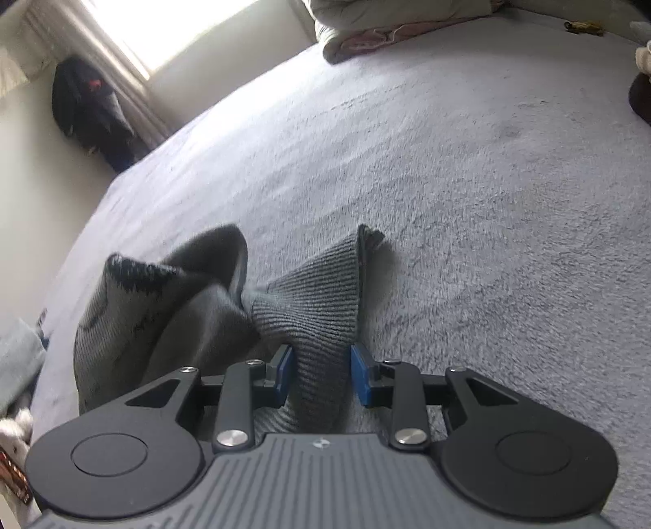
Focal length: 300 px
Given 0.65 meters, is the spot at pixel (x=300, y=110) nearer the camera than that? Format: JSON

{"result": true}

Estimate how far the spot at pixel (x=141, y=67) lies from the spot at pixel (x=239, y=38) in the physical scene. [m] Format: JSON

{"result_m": 0.882}

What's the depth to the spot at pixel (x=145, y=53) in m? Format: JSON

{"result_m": 1.700}

